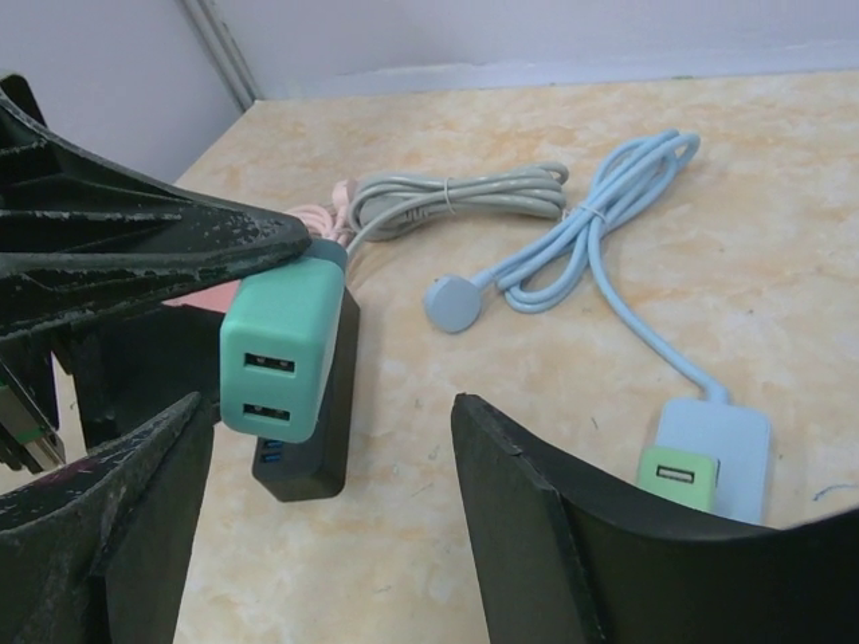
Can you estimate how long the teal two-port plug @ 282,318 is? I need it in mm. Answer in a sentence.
Lengthwise, the teal two-port plug @ 282,318 comes in at around 47 millimetres.
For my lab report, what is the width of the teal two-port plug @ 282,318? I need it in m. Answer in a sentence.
The real width of the teal two-port plug @ 282,318 is roughly 0.027 metres.
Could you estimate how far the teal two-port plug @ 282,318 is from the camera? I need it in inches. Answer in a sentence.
The teal two-port plug @ 282,318 lies at roughly 5.5 inches from the camera.
